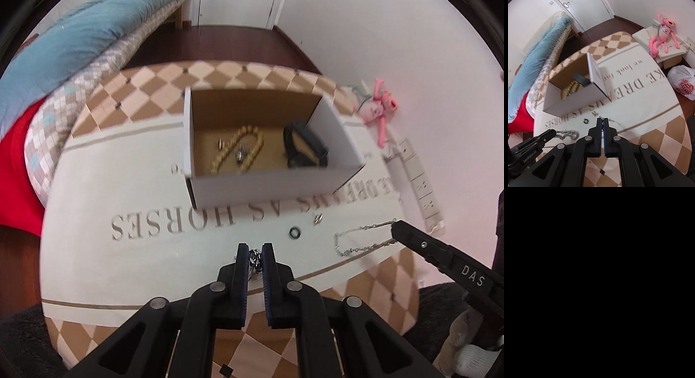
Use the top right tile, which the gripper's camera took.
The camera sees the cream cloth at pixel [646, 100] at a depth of 0.18m.
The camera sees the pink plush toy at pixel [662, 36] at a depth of 0.47m.
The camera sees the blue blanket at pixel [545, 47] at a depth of 0.62m.
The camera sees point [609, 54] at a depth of 0.29m.
